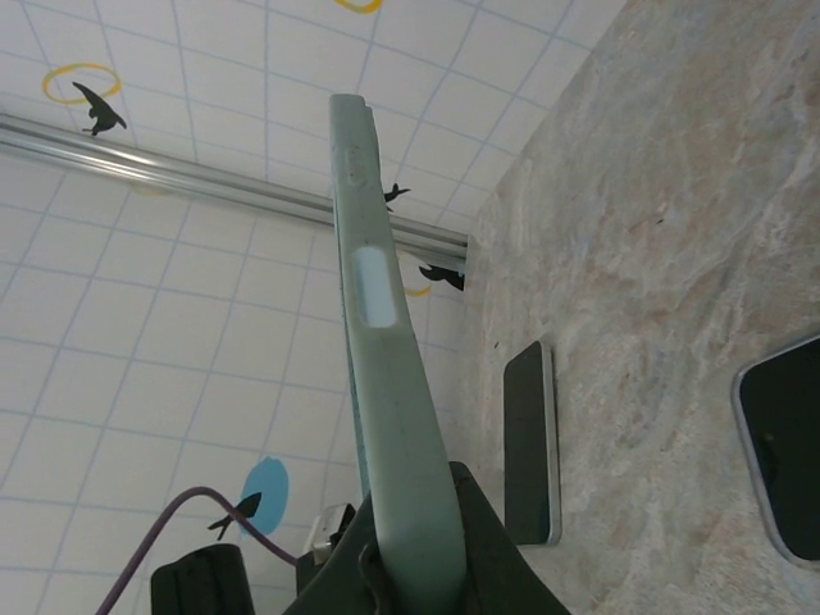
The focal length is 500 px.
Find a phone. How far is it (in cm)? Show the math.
Pixel: (775, 391)
Endpoints: (775, 352), (775, 546)
Span in the image = 546 - 352 = 194 px
Real span ≈ 6.9 cm
Distance from the camera = focal length * real span / span in the image = 500 * 6.9 / 194 = 17.8 cm
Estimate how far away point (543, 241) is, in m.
0.446
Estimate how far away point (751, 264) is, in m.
0.225
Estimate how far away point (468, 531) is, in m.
0.067
